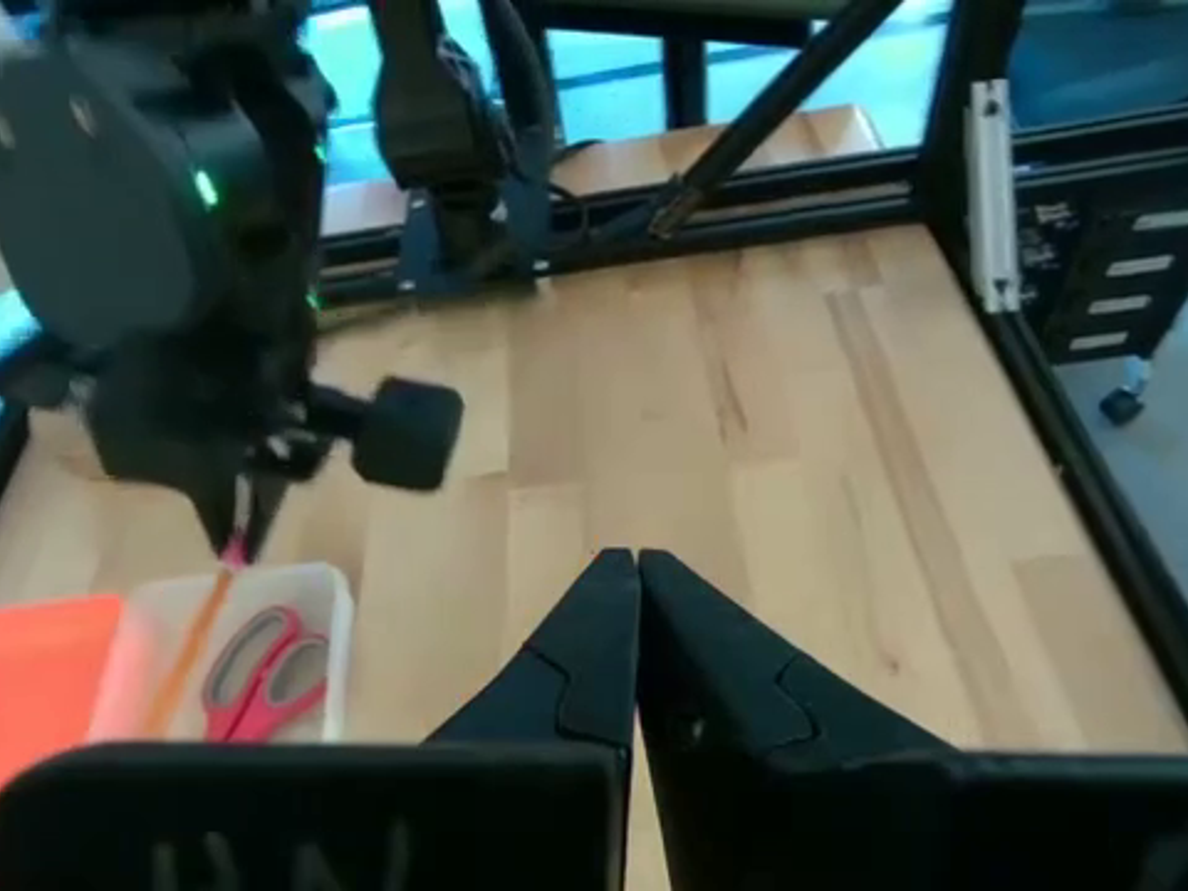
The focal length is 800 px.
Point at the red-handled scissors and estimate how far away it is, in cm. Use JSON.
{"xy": [266, 684], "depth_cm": 45.4}
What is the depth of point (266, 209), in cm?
25.3
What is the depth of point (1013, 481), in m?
0.475
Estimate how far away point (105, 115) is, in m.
0.207
